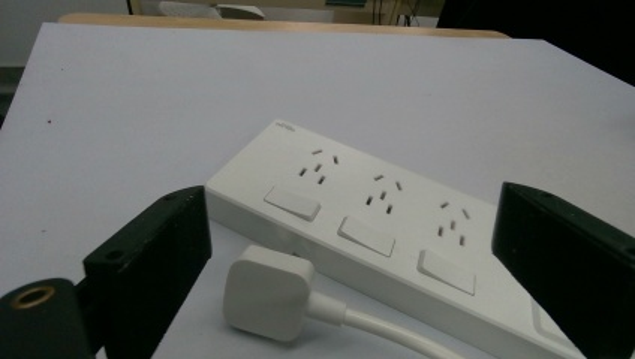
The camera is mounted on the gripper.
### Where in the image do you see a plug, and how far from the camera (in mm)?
x=268, y=292, 138 mm

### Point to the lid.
lid not found

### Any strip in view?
yes

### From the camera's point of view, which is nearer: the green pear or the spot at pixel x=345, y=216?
not in frame

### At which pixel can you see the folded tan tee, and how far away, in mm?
not in the image

